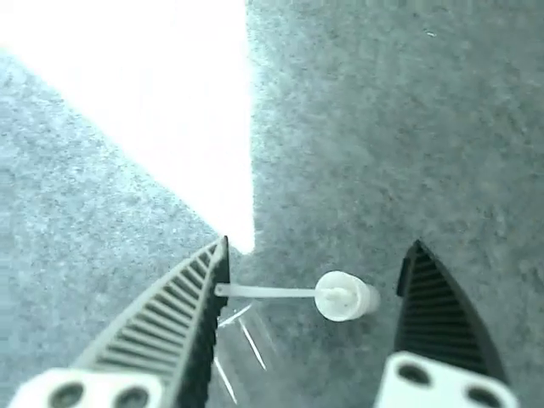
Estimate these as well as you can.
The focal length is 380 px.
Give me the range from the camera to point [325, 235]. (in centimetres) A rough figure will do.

21 cm

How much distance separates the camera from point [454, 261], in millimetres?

213 mm

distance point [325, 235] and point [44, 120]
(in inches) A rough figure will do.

7 in

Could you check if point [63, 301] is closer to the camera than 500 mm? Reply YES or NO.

YES

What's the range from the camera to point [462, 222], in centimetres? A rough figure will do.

22 cm

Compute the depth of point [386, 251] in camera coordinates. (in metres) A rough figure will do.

0.21 m

